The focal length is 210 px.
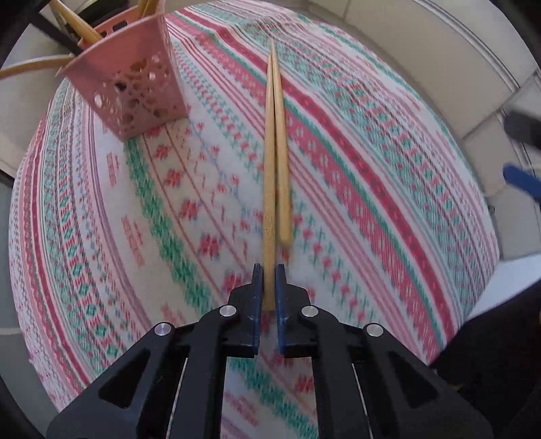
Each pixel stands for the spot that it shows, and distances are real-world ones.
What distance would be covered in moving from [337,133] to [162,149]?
13.2 cm

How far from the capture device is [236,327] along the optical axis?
2.85 inches

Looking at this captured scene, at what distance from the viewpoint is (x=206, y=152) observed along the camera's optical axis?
0.439 feet

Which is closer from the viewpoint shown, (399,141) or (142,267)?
(142,267)

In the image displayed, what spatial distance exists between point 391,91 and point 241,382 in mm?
294

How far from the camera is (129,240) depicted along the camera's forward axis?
0.12 m

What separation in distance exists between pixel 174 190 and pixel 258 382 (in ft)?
0.44

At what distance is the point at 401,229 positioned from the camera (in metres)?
0.13

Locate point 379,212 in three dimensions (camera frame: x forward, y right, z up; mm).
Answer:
(131, 76, 6)

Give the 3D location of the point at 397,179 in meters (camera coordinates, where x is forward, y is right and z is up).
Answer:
(0.139, 0.099, 0.032)

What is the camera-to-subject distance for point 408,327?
0.11 meters

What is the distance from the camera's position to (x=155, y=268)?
113mm

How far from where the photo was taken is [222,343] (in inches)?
2.53

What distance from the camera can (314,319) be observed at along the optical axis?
7.3 centimetres

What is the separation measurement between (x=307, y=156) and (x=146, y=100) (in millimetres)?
121

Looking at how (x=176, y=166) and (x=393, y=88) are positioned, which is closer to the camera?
(x=176, y=166)

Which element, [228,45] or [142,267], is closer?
[142,267]
